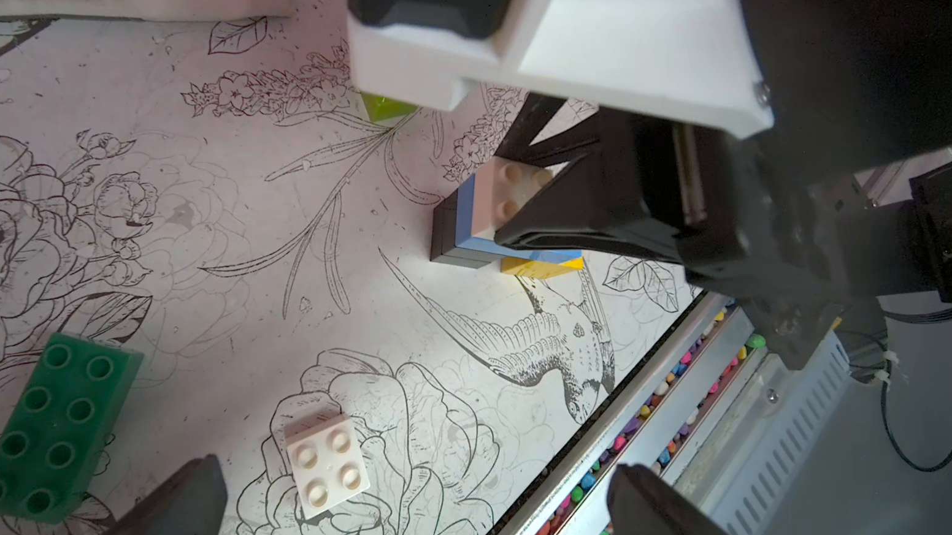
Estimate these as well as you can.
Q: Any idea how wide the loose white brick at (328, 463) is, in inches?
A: Around 1.2 in across.
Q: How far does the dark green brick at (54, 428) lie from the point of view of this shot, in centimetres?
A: Maybe 16.4 cm.
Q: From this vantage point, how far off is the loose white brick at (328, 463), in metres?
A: Looks like 0.191 m.
